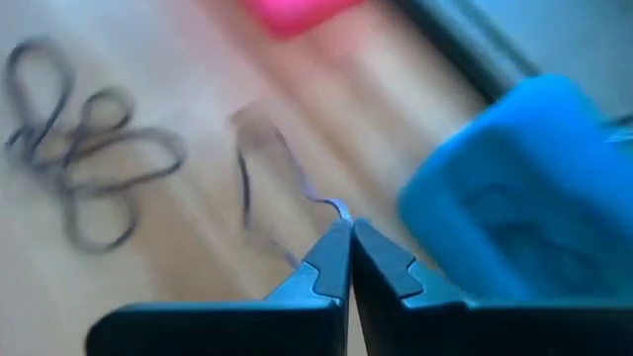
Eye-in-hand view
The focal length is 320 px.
Q1. Is the point at (462, 45) farther from the camera than the point at (68, 222), or is it the other way around?
A1. the point at (462, 45)

Q2. Does the point at (514, 17) or the point at (151, 64) sit farther from the camera?
A2. the point at (514, 17)

Q3. Which one is closer to the lens, the point at (569, 216) or the point at (401, 19), in this image?
A3. the point at (569, 216)

Q4. How far does the camera sit from the point at (282, 55)? Roughly is fine.
A4. 251 mm

Q5. Find the distance between the point at (514, 17) and the point at (282, 55). Roughly is fine.
A5. 236 mm

